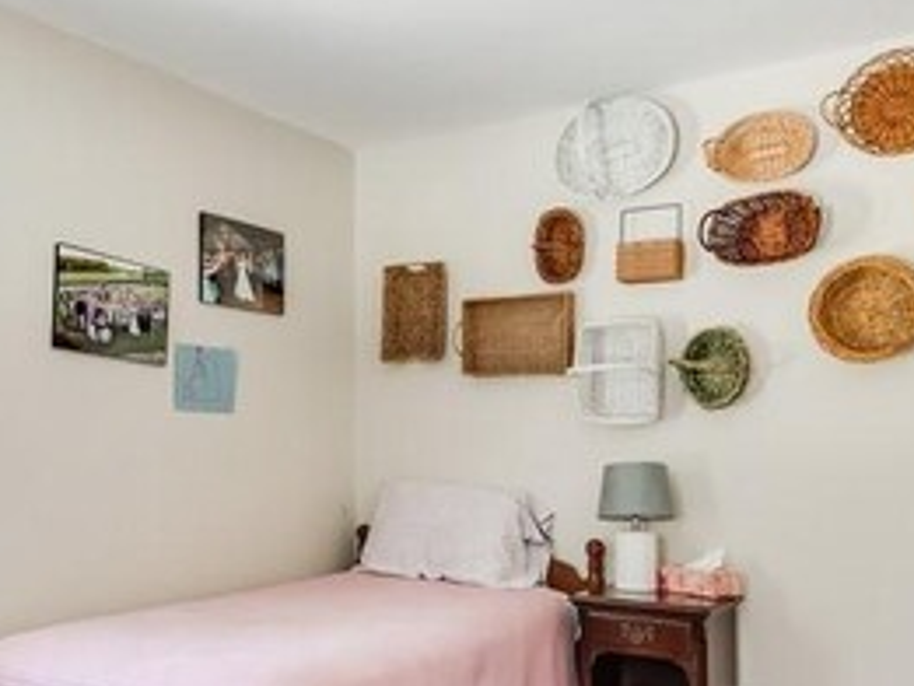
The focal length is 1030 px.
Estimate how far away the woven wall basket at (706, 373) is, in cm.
344.3
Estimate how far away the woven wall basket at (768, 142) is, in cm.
337.5
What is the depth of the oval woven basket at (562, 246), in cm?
378.5
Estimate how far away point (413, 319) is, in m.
4.117
